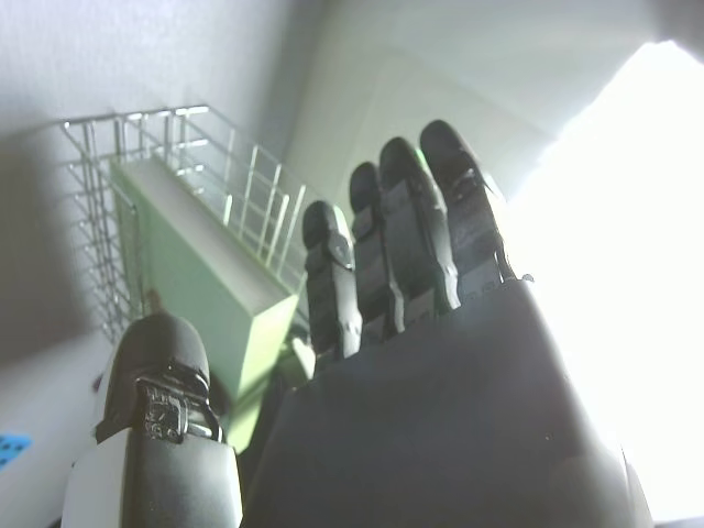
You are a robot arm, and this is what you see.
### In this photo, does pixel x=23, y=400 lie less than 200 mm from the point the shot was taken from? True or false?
false

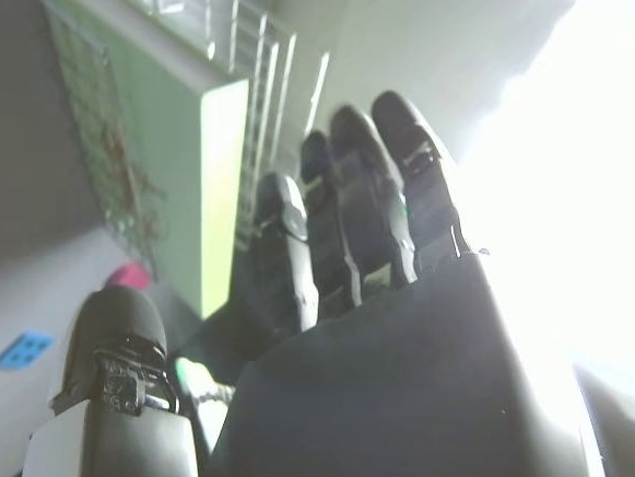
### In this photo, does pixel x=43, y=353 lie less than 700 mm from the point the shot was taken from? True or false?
true

